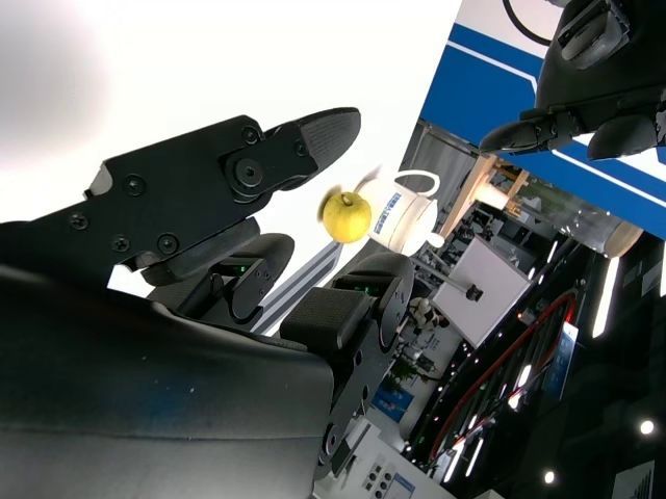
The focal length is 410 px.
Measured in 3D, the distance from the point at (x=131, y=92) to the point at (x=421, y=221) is 0.394 m.
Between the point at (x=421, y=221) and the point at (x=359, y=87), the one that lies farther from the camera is the point at (x=421, y=221).
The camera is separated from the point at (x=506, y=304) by 1.570 m.
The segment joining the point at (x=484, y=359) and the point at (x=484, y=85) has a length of 4.939 m.
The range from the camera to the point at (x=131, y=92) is 0.213 m.
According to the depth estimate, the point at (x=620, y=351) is 3.613 m from the camera.
